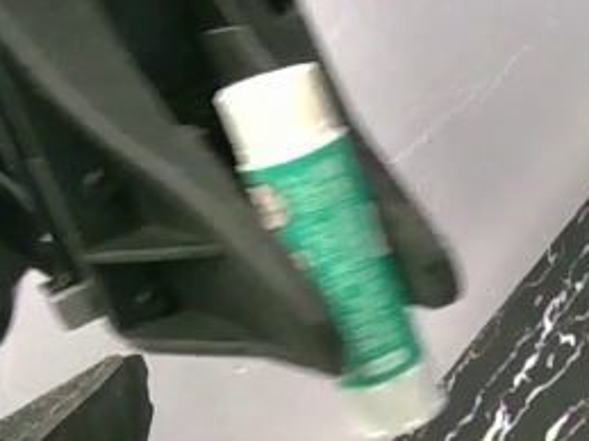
### What distance separates the spot at pixel (1, 185) from the spot at pixel (294, 176)? In millimeters, please. Leave out the unit.
175

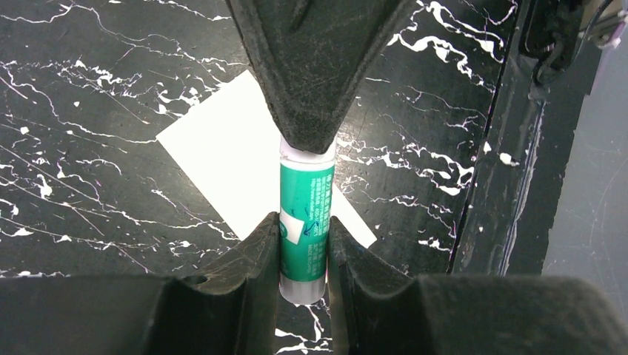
### What distance separates the spot at pixel (625, 179) from the spot at pixel (483, 214)? In millimeters, please. Leave out the unit.
219

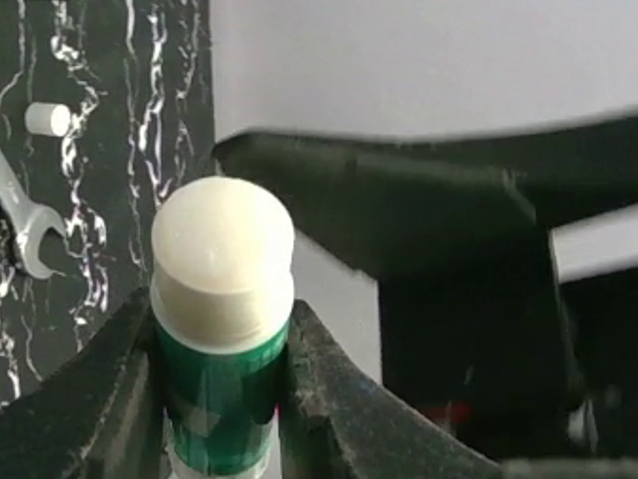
### What distance separates the spot at pixel (35, 296) from the spot at pixel (385, 305)? In millimeters, please. Leave out the unit.
366

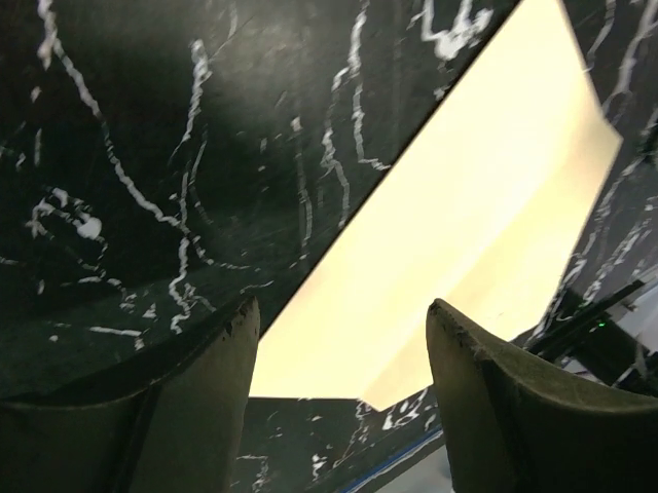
### What distance separates the spot at pixel (89, 24) from the spot at pixel (563, 58)? In millimeters, please. Leave out the unit.
187

